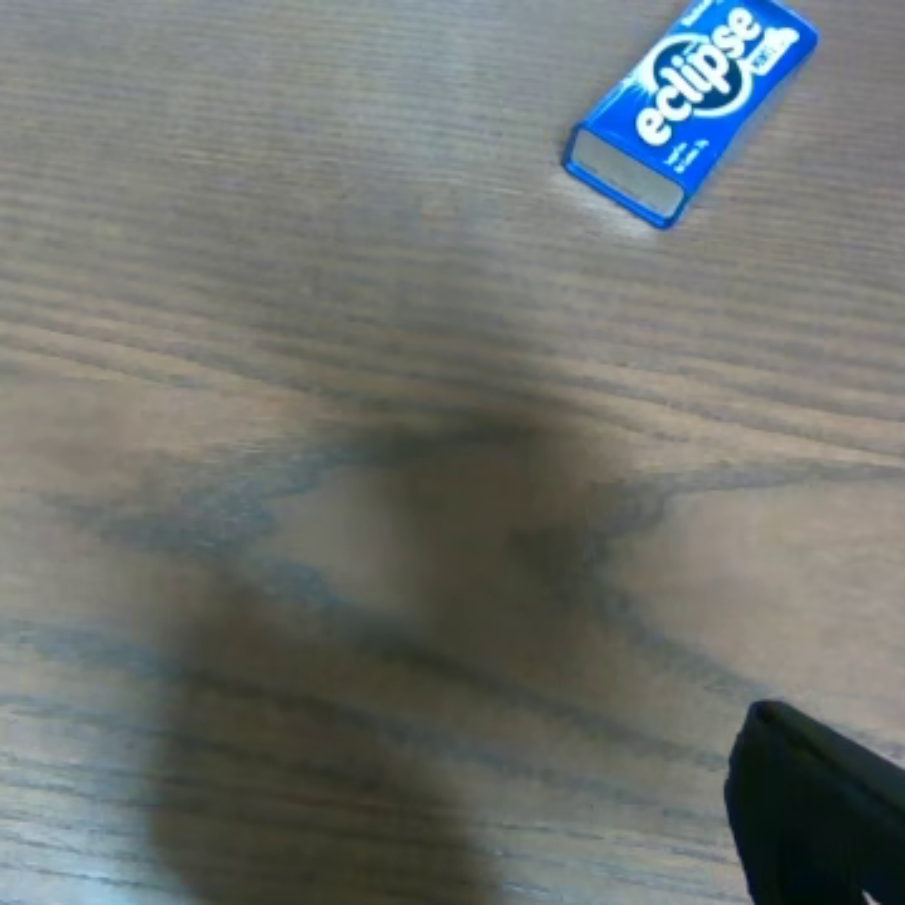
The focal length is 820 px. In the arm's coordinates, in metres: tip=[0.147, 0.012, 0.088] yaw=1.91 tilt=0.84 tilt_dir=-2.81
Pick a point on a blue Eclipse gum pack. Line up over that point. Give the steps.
Blue Eclipse gum pack: at (647, 147)
Spot straight below the gripper: (342, 762)
Offset right in the picture ~ 0.083 m
Offset up in the picture ~ 0.160 m
Picture right, in the arm's axes = (cos(yaw), sin(yaw)) = (cos(1.91), sin(1.91)) = (-0.333, 0.943)
Picture up, in the arm's axes = (-sin(yaw), cos(yaw)) = (-0.943, -0.333)
Move = offset right * picture right + offset up * picture up = 0.083 * (-0.333, 0.943) + 0.160 * (-0.943, -0.333) = (-0.179, 0.025) m
Target = tip + move = (0.147, 0.012) + (-0.179, 0.025) = (-0.032, 0.037) m
Length of the move = sqrt((-0.179)**2 + 0.025**2) = 0.181 m
Already lined up (within 0.02 m)? 0.181 >= 0.02, so no
